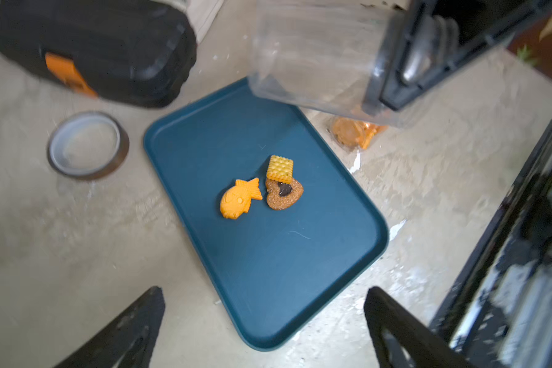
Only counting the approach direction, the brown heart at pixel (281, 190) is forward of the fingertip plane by 0.178 meters.
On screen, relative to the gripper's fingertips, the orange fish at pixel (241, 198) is higher.
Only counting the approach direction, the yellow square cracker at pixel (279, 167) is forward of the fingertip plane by 0.190 meters.
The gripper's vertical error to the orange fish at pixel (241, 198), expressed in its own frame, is 0.046 meters down.
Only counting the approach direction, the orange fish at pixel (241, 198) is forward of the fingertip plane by 0.161 meters.
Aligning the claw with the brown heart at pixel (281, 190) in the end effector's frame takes 0.022 meters to the right and 0.043 meters down.
